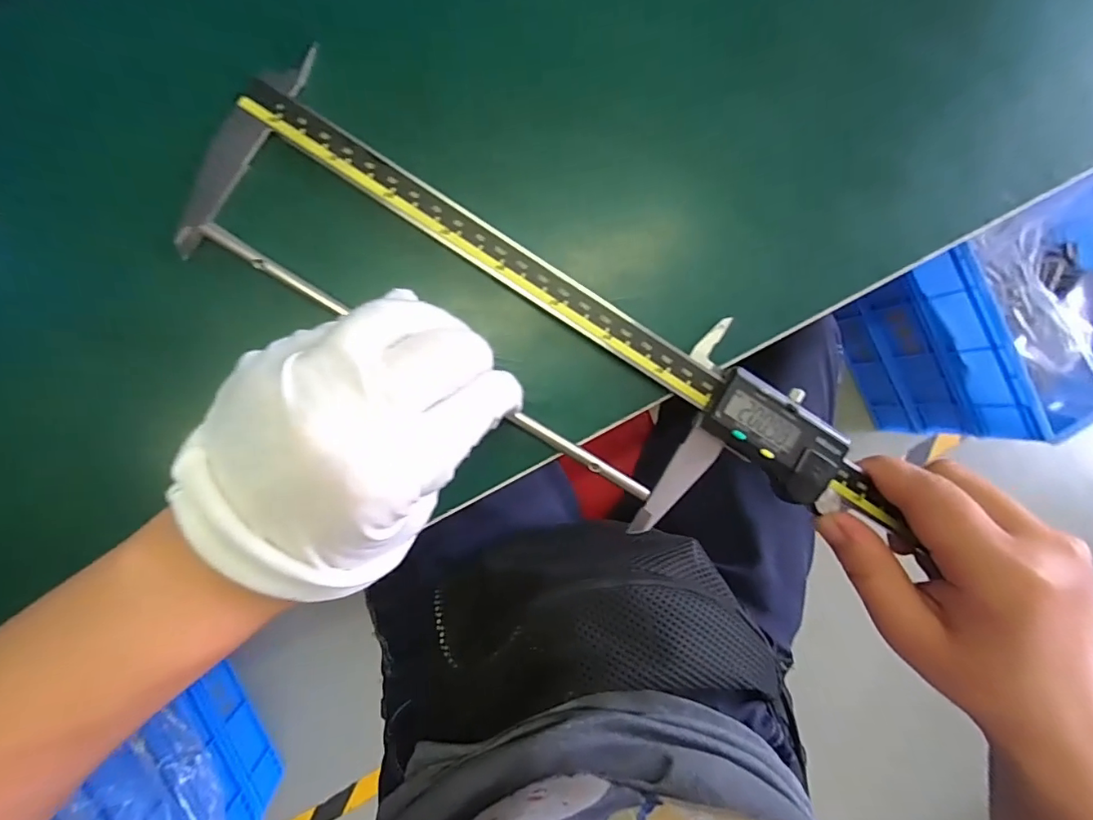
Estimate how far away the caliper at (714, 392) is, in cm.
20.7
